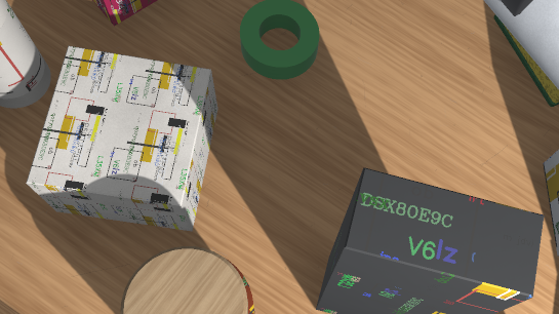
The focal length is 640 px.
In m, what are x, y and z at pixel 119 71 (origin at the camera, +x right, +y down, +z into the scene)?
(-0.104, -0.056, 0.438)

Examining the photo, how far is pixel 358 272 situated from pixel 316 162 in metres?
0.183

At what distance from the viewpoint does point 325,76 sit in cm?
50.9

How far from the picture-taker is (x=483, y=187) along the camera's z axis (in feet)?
1.563

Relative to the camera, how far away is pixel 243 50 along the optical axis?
0.503 metres

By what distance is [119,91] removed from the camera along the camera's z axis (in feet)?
1.419

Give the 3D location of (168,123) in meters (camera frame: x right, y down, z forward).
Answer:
(-0.071, -0.021, 0.425)

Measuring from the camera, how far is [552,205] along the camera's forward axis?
46.6 cm

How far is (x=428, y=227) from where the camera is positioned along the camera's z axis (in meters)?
0.277

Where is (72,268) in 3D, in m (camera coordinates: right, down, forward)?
(-0.140, 0.076, 0.450)

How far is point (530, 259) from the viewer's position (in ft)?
0.892

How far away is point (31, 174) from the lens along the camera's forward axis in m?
0.410

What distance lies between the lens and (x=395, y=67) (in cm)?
51.4
